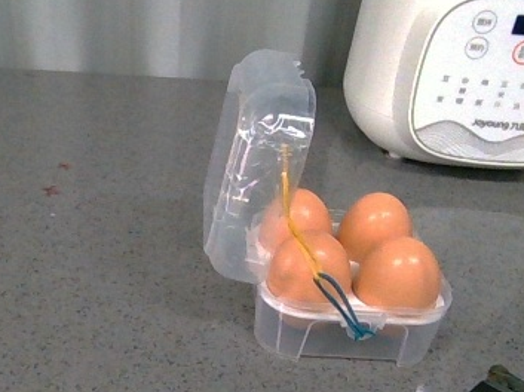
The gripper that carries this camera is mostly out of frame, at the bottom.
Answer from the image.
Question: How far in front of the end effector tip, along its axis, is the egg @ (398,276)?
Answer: about 0.170 metres

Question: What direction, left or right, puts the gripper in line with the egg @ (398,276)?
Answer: right

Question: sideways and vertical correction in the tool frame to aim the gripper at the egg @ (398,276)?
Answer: 0.101 metres right; 0.082 metres down

